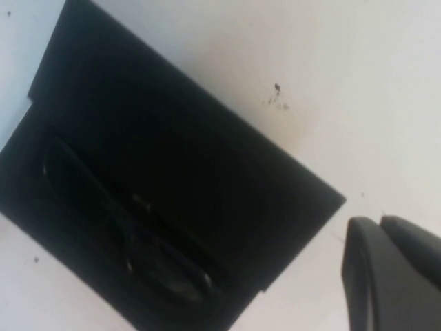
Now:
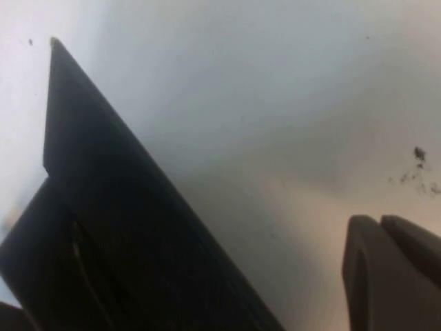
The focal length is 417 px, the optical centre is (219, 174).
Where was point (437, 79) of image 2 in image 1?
[285, 49]
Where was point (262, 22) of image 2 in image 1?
[186, 13]
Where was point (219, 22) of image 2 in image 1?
[157, 11]
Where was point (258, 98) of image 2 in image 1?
[183, 59]
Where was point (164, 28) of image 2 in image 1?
[116, 12]
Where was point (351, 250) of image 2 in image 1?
on the gripper
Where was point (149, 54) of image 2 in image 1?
hidden
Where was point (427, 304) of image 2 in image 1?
on the gripper
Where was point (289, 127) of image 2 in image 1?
[204, 77]
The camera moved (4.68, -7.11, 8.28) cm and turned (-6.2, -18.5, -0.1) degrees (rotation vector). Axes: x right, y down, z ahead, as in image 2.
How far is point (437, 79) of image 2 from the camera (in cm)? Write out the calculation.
In image 1: (285, 49)
Lens distortion: small
Corrected for the turn = (285, 49) rotated by (6.2, 18.5, 0.1) degrees = (443, -20)
Parallax in y = -20 - 79 = -99 px
Pixels from centre = -20 - 174 = -194 px
Depth = (focal length · move down - pixels from centre · move ahead) / parallax = (417 · (-7.11) - (-194) · 8.28) / (-99) = (-2964.87 - (-1606.32)) / (-99) = -1358.55 / (-99) = 13.7 cm
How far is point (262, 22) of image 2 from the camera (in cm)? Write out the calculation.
In image 1: (186, 13)
Lens distortion: small
Corrected for the turn = (186, 13) rotated by (6.2, 18.5, 0.1) degrees = (325, -47)
Parallax in y = -47 - 22 = -69 px
Pixels from centre = -47 - 174 = -221 px
Depth = (focal length · move down - pixels from centre · move ahead) / parallax = (417 · (-7.11) - (-221) · 8.28) / (-69) = (-2964.87 - (-1829.88)) / (-69) = -1134.99 / (-69) = 16.4 cm
